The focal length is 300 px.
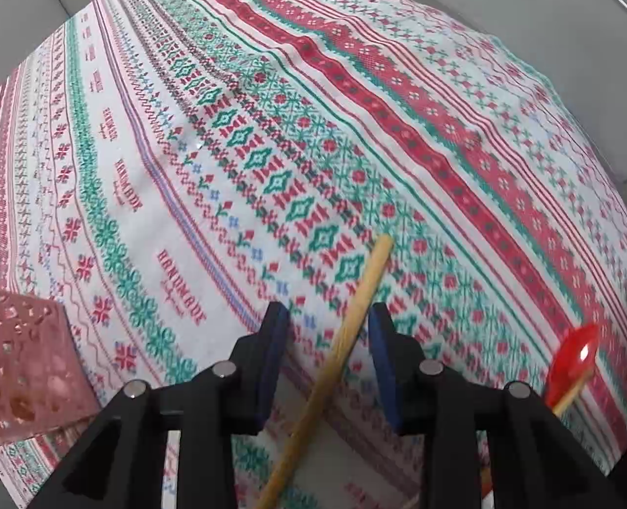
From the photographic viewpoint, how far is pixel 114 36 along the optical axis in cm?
18.5

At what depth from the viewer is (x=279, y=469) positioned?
4.09 inches

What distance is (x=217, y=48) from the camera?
167mm

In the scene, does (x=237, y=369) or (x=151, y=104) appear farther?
(x=151, y=104)

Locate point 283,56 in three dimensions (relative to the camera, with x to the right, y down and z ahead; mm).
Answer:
(-20, -124, 160)

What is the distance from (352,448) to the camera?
0.107 meters

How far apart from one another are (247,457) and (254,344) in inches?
2.40

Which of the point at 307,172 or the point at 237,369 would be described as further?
the point at 307,172

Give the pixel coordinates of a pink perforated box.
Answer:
(7, 359)

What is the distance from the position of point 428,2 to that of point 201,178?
2.404ft

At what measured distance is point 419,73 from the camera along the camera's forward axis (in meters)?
0.158

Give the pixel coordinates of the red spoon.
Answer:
[576, 359]

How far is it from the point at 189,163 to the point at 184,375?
102 mm

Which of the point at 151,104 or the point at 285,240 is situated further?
the point at 151,104

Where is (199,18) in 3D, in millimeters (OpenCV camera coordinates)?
(-99, -194, 181)

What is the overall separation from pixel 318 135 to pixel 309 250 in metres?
0.059

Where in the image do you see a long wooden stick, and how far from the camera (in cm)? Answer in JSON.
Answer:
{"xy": [321, 383], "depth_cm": 11.4}

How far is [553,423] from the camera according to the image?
0.048 metres

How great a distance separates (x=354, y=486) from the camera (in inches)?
3.99

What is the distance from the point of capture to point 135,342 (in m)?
0.118
